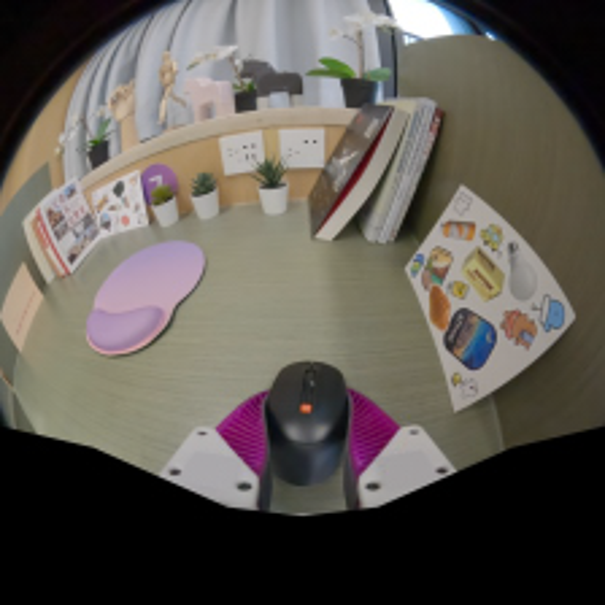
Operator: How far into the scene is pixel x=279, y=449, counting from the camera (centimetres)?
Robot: Close to 10.9 cm.
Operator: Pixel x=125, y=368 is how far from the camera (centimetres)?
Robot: Around 21.6 cm.
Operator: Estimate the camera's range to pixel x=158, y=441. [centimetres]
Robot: It's 16.3 cm away.
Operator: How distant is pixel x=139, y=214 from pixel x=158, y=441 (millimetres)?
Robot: Looks like 538 mm.
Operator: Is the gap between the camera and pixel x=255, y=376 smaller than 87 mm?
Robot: No.
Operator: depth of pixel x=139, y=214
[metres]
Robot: Roughly 0.460 m from the viewpoint.
